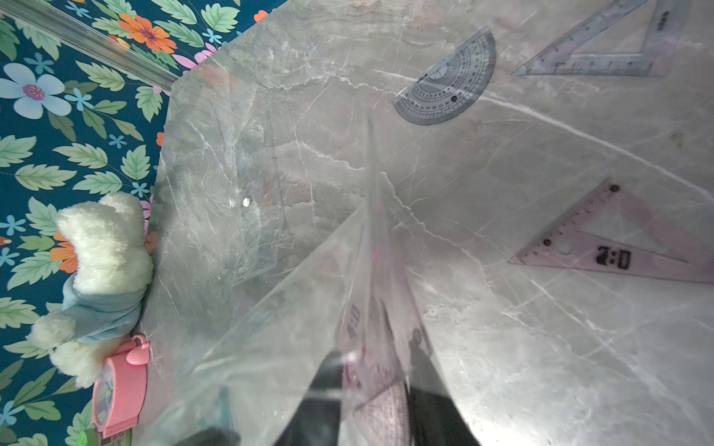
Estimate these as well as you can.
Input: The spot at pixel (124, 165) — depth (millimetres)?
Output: 562 mm
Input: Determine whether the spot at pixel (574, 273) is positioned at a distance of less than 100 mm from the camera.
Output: no
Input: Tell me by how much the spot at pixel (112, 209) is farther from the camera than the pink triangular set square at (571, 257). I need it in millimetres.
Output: 232 mm
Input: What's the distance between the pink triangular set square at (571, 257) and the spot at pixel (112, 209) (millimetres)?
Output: 590 mm
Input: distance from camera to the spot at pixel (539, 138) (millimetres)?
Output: 184 mm
